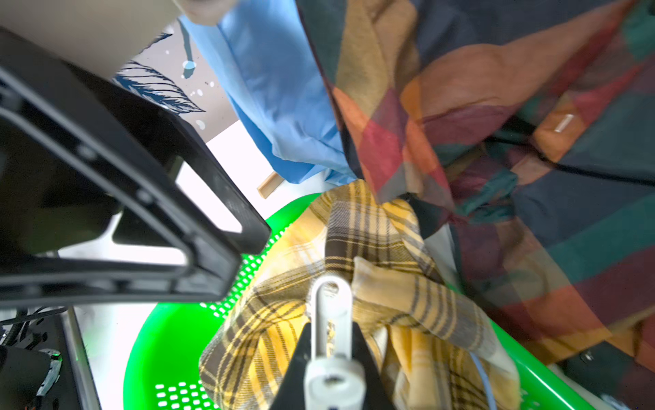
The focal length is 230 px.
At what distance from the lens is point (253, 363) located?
0.175 m

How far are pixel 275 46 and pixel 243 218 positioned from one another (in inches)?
6.66

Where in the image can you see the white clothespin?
(331, 312)

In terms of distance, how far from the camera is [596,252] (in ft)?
0.687

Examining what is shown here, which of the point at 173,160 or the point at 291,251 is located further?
the point at 291,251

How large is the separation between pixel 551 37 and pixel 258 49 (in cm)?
20.9

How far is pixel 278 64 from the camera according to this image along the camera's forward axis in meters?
0.224

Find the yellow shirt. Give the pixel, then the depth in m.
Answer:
(390, 248), 0.215 m

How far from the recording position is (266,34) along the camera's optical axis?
0.201 meters

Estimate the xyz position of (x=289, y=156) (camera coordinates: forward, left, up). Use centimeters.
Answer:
(24.7, 4.2, 4.6)

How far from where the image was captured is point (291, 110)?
10.16 inches

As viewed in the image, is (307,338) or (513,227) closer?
(307,338)

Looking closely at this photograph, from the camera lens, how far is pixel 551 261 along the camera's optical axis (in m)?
0.226

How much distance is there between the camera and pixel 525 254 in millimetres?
244

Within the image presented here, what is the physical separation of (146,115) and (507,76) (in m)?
0.222

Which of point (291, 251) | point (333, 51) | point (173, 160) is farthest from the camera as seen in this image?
point (291, 251)

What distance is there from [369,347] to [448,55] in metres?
0.198

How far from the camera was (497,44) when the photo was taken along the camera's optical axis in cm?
14.7

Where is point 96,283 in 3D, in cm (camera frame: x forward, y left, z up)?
(6.1, 6.2, -2.0)
